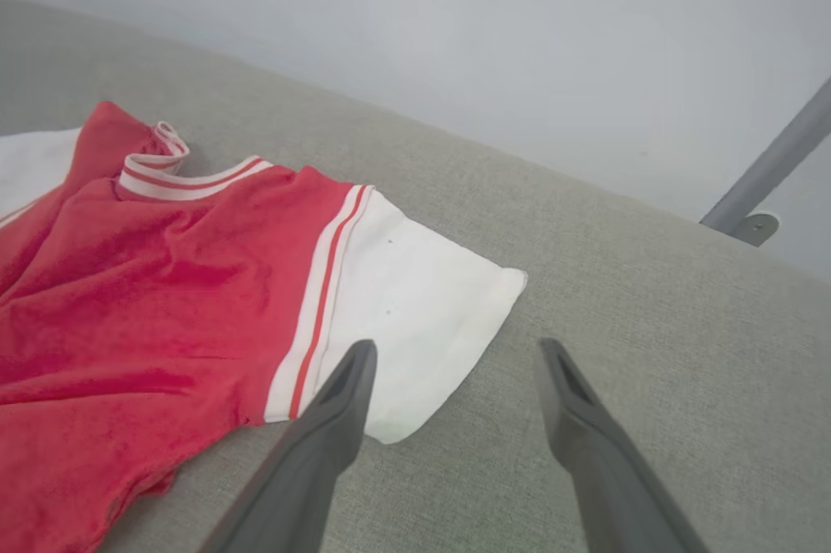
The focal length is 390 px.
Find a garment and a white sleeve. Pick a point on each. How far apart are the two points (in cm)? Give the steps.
Garment: pixel (164, 298), depth ≈ 20.9 cm
White sleeve: pixel (424, 297), depth ≈ 23.3 cm
Difference across the image ≈ 14.1 cm
Depth difference = 23.3 - 20.9 = 2.4 cm
Distance = √(difference across the image² + depth difference²) = √(14.1² + 2.4²) = 14.3 cm
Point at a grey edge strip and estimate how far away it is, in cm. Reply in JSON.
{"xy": [821, 117], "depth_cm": 36.9}
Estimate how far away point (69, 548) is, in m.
0.145
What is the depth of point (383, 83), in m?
0.498
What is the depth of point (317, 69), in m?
0.514
